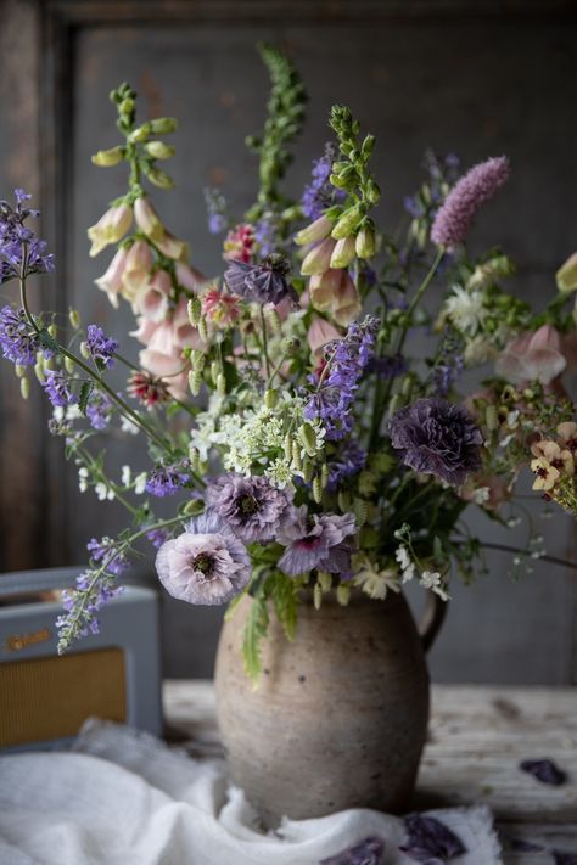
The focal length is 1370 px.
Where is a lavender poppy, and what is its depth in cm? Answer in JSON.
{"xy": [203, 562], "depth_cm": 98.6}
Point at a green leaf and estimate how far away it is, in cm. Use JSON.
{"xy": [255, 636], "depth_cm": 113.4}
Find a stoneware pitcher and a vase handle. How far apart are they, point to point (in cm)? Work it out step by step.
Stoneware pitcher: at (328, 707), depth ~ 113.9 cm
Vase handle: at (432, 619), depth ~ 123.6 cm
Offset across the image ~ 11.4 cm
Depth offset = 123.6 - 113.9 = 9.7 cm
Total distance = sqrt(offset across the image**2 + depth offset**2) = sqrt(11.4**2 + 9.7**2) = 15.0 cm
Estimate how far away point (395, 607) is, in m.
1.180
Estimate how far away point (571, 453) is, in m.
1.060
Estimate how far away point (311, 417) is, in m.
1.007
